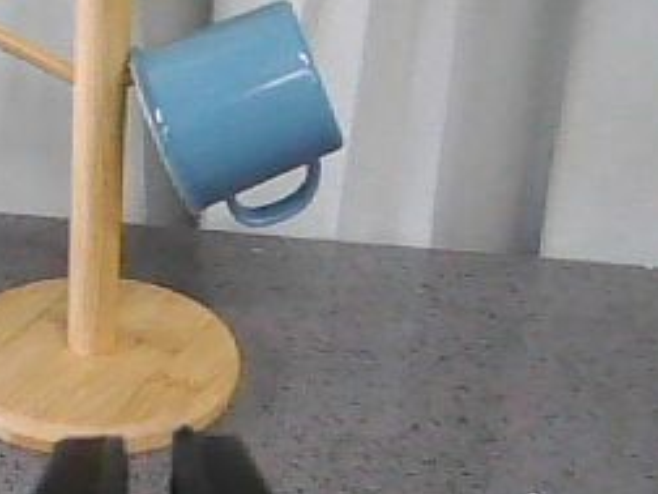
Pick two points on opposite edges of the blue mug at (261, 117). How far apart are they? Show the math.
Physical size ~ 6.7 cm
Edge pixels: (160, 152), (326, 95)
Apparent size = sqrt((326 - 160)**2 + (152 - 95)**2) = 176 px
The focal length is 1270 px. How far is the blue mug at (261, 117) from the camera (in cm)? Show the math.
Distance = focal length * physical size / apparent size = 1270 * 6.7 / 176 = 48.3 cm
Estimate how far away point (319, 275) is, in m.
0.66
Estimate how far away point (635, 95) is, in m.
0.64
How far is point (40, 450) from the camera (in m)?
0.51
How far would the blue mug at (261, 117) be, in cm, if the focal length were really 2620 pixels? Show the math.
Distance = focal length * physical size / apparent size = 2620 * 6.7 / 176 = 99.7 cm
